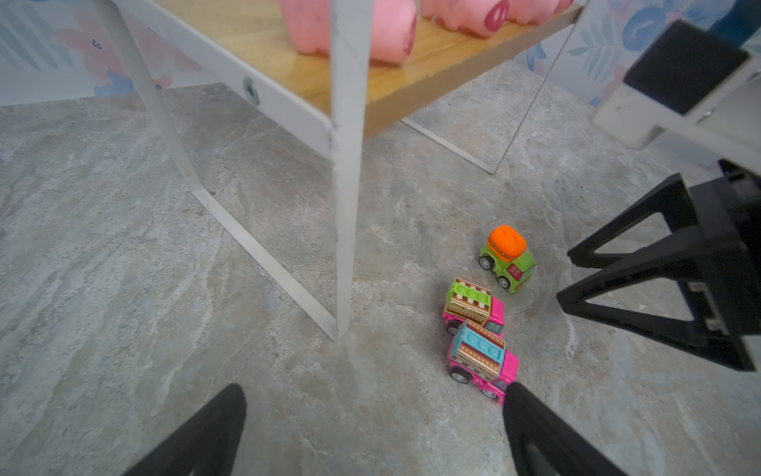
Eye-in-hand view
Operator: What's the forward offset of the small pink plastic pig at x=387, y=48 from the fingertips along the tool axis?
1. 5 cm
2. 2 cm
3. 1 cm
Robot: 1. 5 cm
Operator: What move in the plane normal to the approach direction makes the tool tip face the white corner post at x=342, y=37 head-on?
1. left: 1 cm, down: 10 cm
2. left: 1 cm, up: 10 cm
Robot: 2. left: 1 cm, up: 10 cm
Operator: Gripper needs to face the small pink plastic pig at x=387, y=48. What's the shift across and up/down?
1. right: 1 cm, up: 10 cm
2. right: 1 cm, down: 10 cm
Robot: 1. right: 1 cm, up: 10 cm
